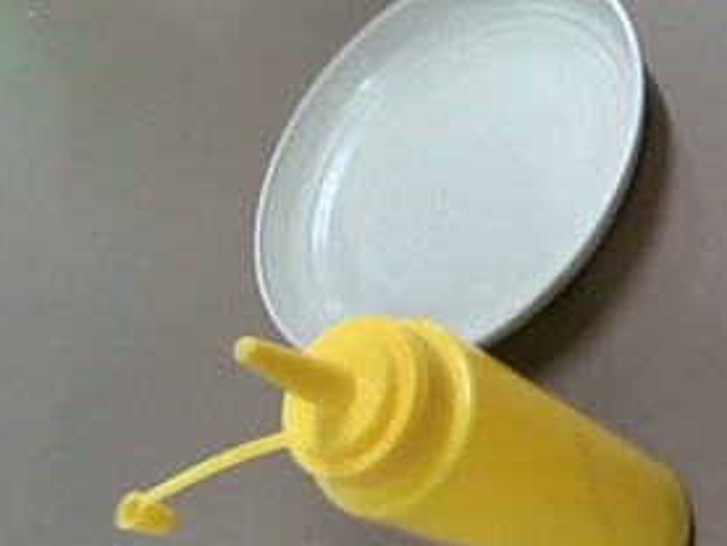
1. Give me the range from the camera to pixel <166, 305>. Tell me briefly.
Maybe 21.9 inches.
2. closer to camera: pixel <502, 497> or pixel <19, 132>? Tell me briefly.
Pixel <502, 497> is closest.
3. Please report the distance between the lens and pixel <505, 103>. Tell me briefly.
Pixel <505, 103> sits about 17.6 inches away.
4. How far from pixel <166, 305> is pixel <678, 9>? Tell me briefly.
Somewhere around 11.8 inches.
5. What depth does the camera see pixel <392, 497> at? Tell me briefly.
Around 8.7 inches.
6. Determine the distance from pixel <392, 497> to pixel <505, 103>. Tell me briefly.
Close to 10.3 inches.
